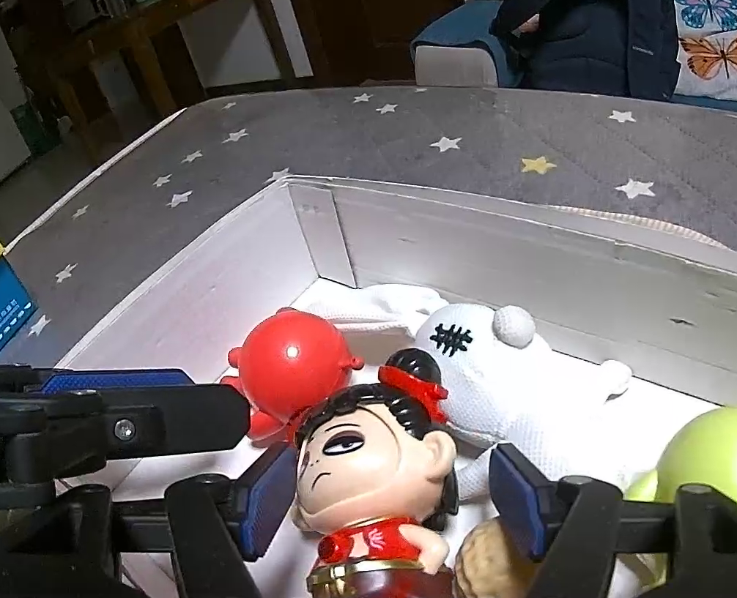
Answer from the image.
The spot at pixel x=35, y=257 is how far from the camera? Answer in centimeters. 48.2 cm
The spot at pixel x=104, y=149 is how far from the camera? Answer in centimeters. 302.8 cm
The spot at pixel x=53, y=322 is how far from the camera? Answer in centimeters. 37.6 cm
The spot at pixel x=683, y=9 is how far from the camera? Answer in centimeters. 106.7 cm
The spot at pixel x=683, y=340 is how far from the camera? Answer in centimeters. 18.5 cm
